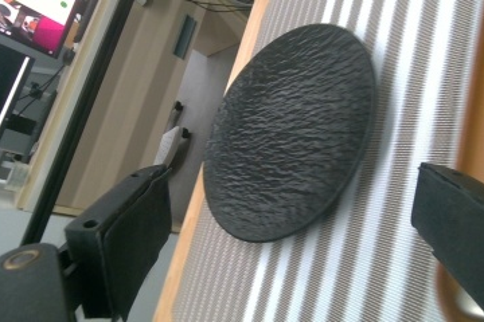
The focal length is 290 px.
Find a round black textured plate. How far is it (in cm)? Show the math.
Position in the image: (289, 137)
Edge pixels: (244, 239), (336, 27)
Apparent size = sqrt((336 - 244)^2 + (239 - 27)^2) = 231 px
Actual size ≈ 19.4 cm
Distance from the camera = focal length * actual size / apparent size = 290 * 19.4 / 231 = 24.4 cm
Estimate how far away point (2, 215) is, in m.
0.974
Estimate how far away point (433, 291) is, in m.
0.156
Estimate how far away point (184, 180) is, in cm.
166.8
